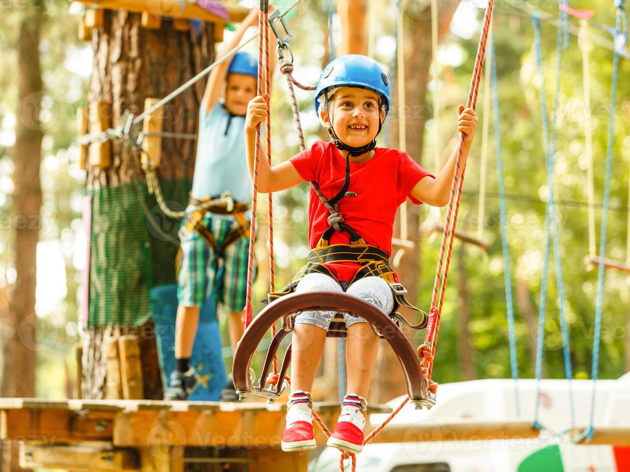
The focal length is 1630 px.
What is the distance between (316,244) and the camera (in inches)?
249

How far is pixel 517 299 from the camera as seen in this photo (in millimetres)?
46831

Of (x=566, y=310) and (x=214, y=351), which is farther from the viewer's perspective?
(x=566, y=310)

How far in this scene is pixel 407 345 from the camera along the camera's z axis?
5.49 meters

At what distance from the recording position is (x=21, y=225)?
78.9 ft

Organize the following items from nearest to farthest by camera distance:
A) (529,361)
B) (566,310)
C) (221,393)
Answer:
(221,393) → (566,310) → (529,361)

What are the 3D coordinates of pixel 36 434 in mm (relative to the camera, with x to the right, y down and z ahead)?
(-1494, 1068, 8762)

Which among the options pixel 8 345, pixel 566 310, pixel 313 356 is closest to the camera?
pixel 313 356

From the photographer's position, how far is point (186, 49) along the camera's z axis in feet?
37.6

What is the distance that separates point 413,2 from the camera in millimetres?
22943

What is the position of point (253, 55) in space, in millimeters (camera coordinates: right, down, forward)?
(-373, -1090, 9839)

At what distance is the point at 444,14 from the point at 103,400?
2037cm

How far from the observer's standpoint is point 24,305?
24.0m

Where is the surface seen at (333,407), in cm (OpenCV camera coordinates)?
(10, 91, 858)

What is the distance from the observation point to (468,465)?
14.0 m

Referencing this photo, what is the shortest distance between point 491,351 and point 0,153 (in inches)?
891

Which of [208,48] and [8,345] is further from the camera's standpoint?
[8,345]

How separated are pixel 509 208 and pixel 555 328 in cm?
987

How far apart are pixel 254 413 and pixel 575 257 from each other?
20.8 m

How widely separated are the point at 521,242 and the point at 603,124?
5.66 m

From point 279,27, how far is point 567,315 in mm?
14497

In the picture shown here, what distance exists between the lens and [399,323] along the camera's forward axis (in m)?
6.22

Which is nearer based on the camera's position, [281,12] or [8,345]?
[281,12]
